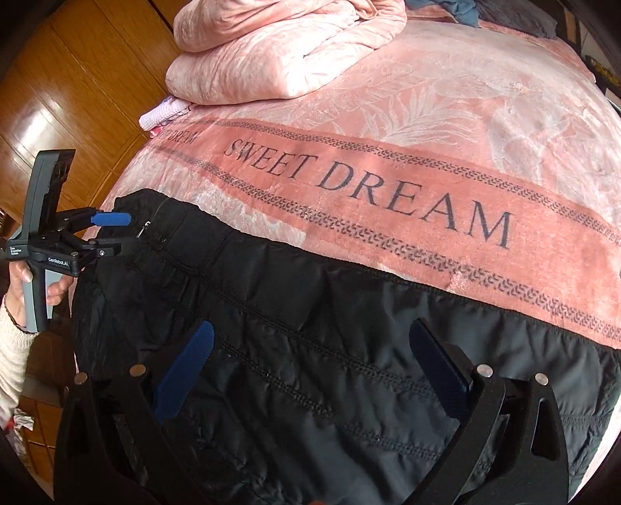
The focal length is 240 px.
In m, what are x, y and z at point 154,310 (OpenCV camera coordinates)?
(-0.186, 0.066, 0.229)

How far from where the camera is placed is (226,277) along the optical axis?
0.217 meters

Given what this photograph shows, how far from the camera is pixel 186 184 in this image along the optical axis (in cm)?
35.9

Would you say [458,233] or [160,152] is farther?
[160,152]

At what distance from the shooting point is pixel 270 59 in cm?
31.4

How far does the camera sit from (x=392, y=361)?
0.134 m

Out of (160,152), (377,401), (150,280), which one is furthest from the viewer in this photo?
(160,152)

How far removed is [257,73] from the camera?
338mm

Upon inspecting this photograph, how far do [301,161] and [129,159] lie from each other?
1902mm

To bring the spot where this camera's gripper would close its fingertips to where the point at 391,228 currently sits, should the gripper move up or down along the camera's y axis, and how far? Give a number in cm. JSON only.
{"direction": "up", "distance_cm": 6.0}

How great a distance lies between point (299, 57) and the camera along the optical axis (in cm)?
32.3

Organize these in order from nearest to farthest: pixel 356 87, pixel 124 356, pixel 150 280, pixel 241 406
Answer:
pixel 241 406 < pixel 124 356 < pixel 150 280 < pixel 356 87

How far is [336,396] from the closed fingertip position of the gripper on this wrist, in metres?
0.060

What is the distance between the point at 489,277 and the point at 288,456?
203 mm

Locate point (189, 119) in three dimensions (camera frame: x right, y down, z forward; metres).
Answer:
(-0.368, -0.406, 0.558)

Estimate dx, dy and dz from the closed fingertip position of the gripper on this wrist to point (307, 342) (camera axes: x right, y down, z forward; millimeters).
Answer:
(-5, 27, 33)

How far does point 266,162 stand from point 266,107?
18.9cm

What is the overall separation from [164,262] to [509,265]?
1.205ft

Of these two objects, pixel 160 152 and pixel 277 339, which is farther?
pixel 160 152

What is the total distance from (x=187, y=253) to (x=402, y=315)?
0.776 feet

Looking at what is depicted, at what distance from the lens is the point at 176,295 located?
0.232 m

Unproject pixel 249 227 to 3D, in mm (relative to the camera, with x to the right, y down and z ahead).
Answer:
(-70, -31, 259)

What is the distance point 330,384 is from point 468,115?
0.346 m

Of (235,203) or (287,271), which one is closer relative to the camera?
(287,271)

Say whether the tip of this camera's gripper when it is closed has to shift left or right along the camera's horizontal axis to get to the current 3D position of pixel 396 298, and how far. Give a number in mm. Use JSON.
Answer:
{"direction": "right", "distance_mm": 56}

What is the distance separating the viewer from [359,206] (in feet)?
0.723

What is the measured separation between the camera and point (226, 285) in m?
0.213
